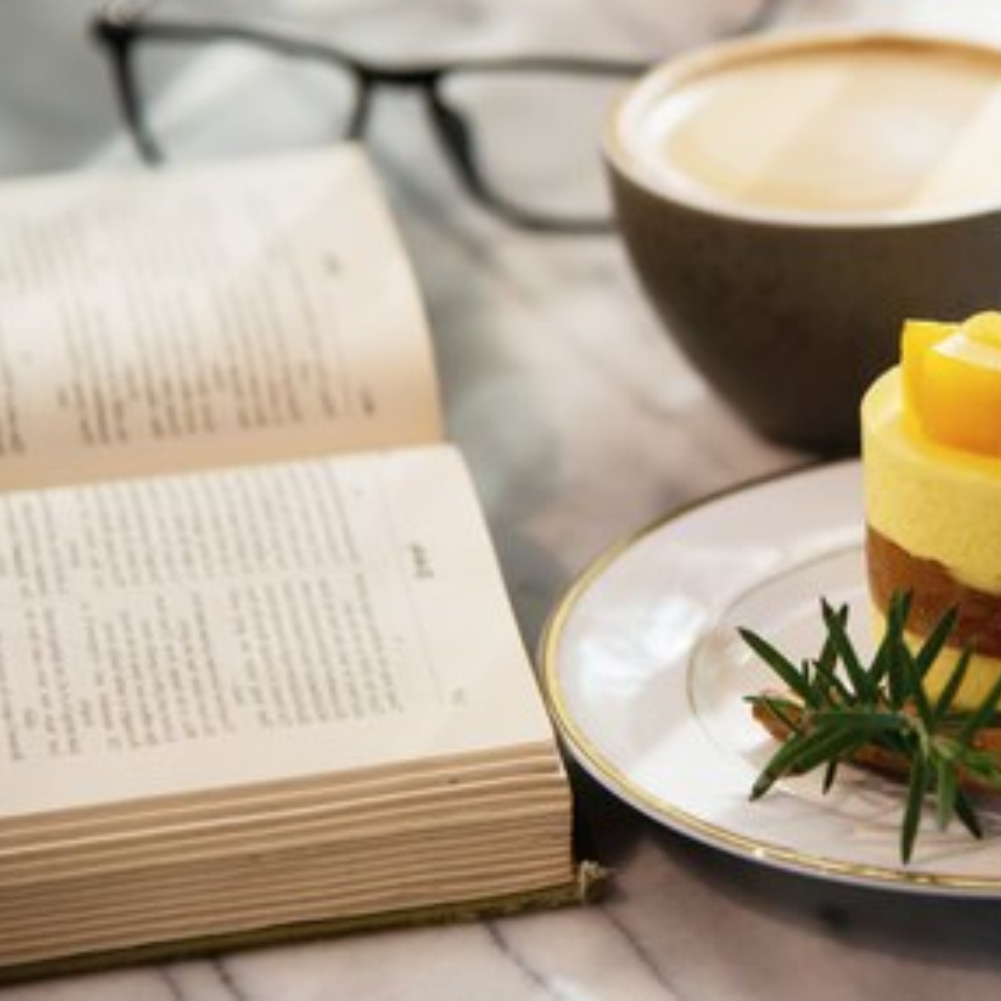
the rosemary sprig camera range:
67.8 centimetres
the eyeglasses distance from viewpoint:
107.5 centimetres
straight-line distance the gold-rimmed plate @ (803, 547) to the rosemary sprig @ (887, 715):
9.4 centimetres
the gold-rimmed plate @ (803, 547) z distance from camera:
76.9 centimetres
the ceramic coffee cup @ (848, 208) depth:
80.8 centimetres
point (467, 341) distance from lens:
91.7 centimetres
